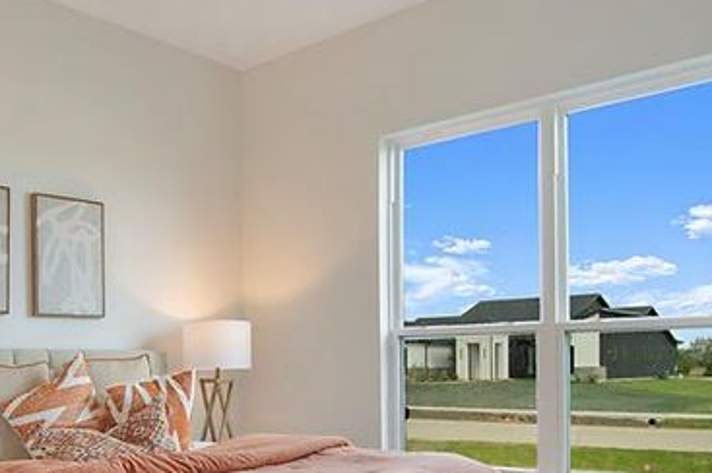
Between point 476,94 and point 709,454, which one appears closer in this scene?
point 709,454

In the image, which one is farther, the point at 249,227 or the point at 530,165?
the point at 249,227

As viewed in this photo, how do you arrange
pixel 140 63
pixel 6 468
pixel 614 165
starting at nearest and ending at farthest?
pixel 6 468 → pixel 614 165 → pixel 140 63

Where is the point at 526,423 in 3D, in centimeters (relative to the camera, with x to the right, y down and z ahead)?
(79, 88, 367)

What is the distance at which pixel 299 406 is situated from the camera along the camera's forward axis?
4361 mm

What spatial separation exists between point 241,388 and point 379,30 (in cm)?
211

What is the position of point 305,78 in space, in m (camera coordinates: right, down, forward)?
(-0.30, -0.86, 4.64)

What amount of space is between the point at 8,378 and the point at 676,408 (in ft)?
9.05

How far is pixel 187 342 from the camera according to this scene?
397 cm

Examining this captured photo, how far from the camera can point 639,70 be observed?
3504 mm

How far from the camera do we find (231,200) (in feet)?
15.7

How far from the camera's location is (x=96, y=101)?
4081 mm

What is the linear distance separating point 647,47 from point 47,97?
268 centimetres

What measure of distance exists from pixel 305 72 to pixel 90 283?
1.72m

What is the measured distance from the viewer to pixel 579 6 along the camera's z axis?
145 inches

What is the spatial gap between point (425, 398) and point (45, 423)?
6.49 feet

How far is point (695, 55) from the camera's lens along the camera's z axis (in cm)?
338

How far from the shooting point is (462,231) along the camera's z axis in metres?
4.08

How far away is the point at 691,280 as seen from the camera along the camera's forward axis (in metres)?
3.38

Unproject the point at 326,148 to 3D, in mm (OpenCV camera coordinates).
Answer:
(-177, -458, 4473)

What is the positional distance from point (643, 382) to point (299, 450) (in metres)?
1.54

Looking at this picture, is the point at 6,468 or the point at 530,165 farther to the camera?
the point at 530,165

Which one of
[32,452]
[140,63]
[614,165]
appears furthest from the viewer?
[140,63]
